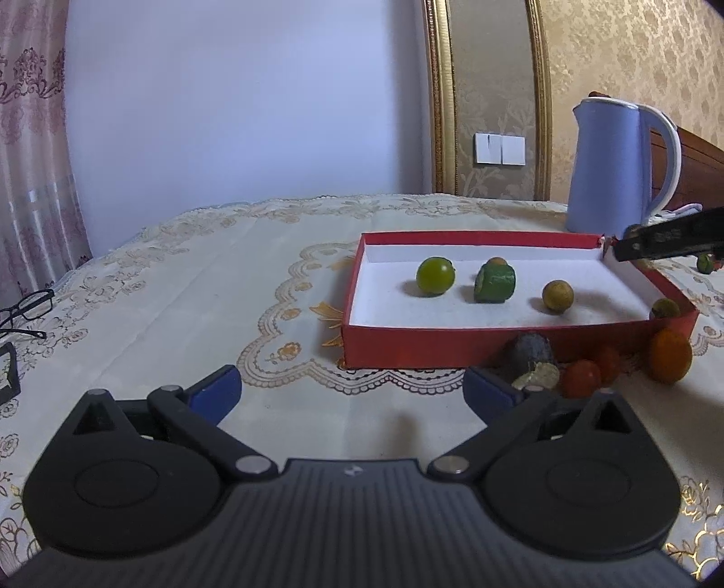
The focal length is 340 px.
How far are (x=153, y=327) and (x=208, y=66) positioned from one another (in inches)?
35.65

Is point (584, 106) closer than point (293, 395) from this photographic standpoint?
No

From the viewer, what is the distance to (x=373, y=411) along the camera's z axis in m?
0.185

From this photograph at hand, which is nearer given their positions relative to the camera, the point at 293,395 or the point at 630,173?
the point at 293,395

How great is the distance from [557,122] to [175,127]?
1.235m

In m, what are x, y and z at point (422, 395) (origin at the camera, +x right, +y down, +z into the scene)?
(0.043, 0.067, 0.195)

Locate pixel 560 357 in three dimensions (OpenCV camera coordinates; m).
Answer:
(0.144, 0.049, 0.197)

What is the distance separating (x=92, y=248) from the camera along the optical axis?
3.231ft

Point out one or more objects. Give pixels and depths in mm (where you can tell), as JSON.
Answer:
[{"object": "small green tomato", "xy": [665, 308]}, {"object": "green round fruit", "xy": [435, 276], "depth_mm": 287}, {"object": "orange", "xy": [670, 356]}, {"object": "brown round fruit", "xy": [558, 296], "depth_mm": 250}]

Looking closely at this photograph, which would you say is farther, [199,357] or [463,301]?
[463,301]

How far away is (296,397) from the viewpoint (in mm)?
197

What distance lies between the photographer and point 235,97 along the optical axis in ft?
2.782

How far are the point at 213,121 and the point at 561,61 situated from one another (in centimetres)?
116.8

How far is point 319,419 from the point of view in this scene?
18.0cm

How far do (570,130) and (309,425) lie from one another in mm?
1216

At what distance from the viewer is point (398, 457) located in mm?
154

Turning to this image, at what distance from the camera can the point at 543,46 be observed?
0.724 meters

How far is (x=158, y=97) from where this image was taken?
0.808 m
